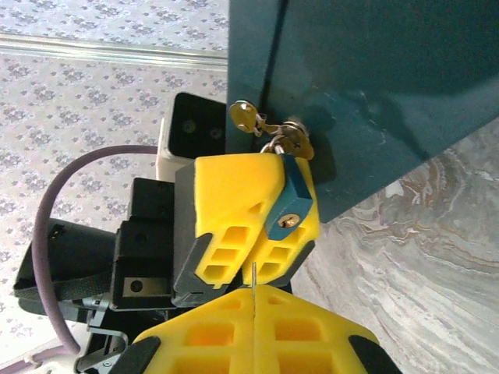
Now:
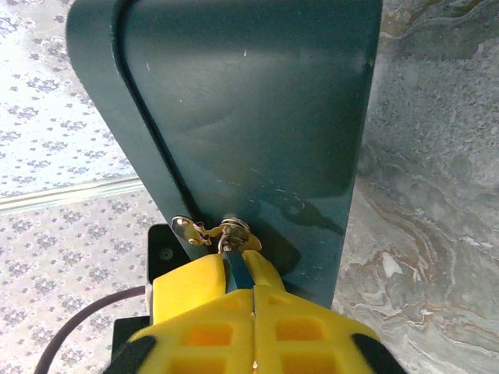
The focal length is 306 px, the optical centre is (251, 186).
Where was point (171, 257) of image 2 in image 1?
[192, 131]
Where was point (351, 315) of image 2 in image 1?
[334, 225]
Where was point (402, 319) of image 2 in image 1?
[385, 234]
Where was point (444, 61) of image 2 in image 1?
out of view
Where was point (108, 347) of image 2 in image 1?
[96, 208]
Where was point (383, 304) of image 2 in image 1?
[371, 219]
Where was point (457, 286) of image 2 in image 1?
[452, 212]
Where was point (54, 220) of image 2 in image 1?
[53, 73]
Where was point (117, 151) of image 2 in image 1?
[131, 14]
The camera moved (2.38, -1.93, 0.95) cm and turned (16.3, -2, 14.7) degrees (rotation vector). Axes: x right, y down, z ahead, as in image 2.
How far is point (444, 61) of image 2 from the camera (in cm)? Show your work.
Match in image 1: out of view, so can't triangulate
Depth ≈ 13.7 cm
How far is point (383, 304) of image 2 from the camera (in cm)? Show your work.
Match in image 1: (371, 219)
Lens distortion: small
Without the rotation = (371, 219) rotated by (-16.3, 2, -14.7) degrees = (408, 276)
Parallax in y = 276 - 304 = -28 px
Pixels from centre = 276 - 186 = 90 px
Depth = (focal length × move down - pixels from centre × move ahead) / parallax = (306 × (-1.93) - 90 × 0.95) / (-28) = (-590.58 - 85.5) / (-28) = -676.08 / (-28) = 24.1 cm
